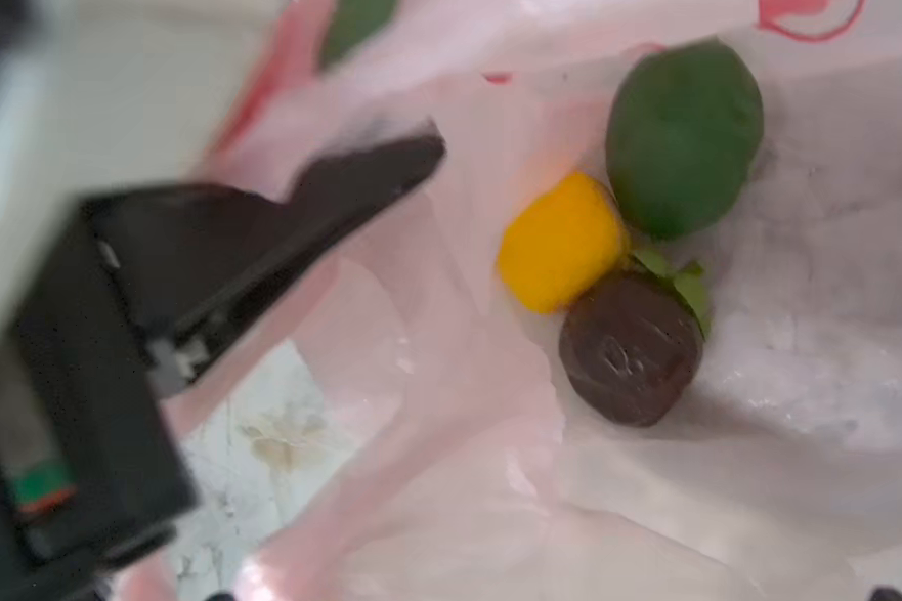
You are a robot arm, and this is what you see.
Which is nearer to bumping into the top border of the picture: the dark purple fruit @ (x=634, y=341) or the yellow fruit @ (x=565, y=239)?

the yellow fruit

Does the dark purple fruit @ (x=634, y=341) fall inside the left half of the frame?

no

